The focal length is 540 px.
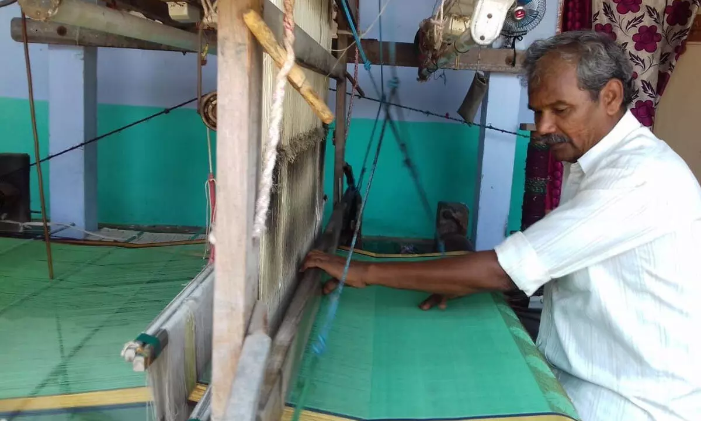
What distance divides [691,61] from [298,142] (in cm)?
333

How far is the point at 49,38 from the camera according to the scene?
248 cm

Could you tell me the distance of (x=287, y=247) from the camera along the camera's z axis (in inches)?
51.8

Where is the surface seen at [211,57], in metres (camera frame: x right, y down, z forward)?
(-1.04, -1.14, 4.01)

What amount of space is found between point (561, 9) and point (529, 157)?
1341 mm

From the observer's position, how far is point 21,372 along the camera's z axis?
147 cm

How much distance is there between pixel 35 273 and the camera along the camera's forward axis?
2105 millimetres

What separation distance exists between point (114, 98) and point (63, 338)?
2.83 m

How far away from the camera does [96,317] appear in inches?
69.5

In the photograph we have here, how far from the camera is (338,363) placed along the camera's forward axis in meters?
1.24

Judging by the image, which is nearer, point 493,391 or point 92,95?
point 493,391

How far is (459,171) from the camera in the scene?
405 centimetres

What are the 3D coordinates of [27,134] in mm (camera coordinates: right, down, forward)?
(-2402, -563, 3990)

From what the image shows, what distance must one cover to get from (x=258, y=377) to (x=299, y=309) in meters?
0.48

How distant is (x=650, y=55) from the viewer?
3.26 metres

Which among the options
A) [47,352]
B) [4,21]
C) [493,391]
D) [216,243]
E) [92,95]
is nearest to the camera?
[216,243]

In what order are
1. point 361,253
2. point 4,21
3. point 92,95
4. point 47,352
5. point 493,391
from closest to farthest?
point 493,391 < point 47,352 < point 361,253 < point 92,95 < point 4,21

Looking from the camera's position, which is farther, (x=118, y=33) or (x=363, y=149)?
(x=363, y=149)

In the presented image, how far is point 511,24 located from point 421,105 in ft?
5.63

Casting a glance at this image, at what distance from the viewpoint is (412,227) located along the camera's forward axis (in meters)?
4.13

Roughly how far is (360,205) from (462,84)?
1.72 meters

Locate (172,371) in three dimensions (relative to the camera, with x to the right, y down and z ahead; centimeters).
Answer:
(-37, 33, 111)

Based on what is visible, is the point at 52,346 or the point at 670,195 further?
the point at 52,346
